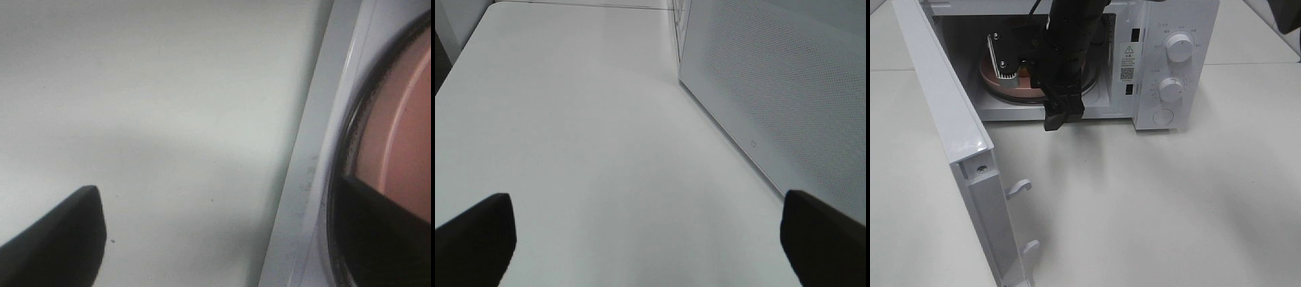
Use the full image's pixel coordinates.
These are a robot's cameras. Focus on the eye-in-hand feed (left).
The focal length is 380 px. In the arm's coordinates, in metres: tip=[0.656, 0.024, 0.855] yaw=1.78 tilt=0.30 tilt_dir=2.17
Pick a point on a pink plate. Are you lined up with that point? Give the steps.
Pink plate: at (418, 115)
Going straight down, the gripper lands at: (158, 114)
Offset right in the image: about 0.131 m
Offset up in the image: about 0.007 m
Image right, in the arm's axes = (cos(yaw), sin(yaw)) = (cos(1.78), sin(1.78)) = (-0.208, 0.978)
Image up, in the arm's axes = (-sin(yaw), cos(yaw)) = (-0.978, -0.208)
Move = offset right * image right + offset up * image up = 0.131 * (-0.208, 0.978) + 0.007 * (-0.978, -0.208) = (-0.034, 0.127) m
Target = tip + move = (0.656, 0.024) + (-0.034, 0.127) = (0.622, 0.151) m
Distance to move = sqrt((-0.034)^2 + 0.127^2) = 0.131 m
Lined up (within 0.02 m)? 0.131 >= 0.02, so no
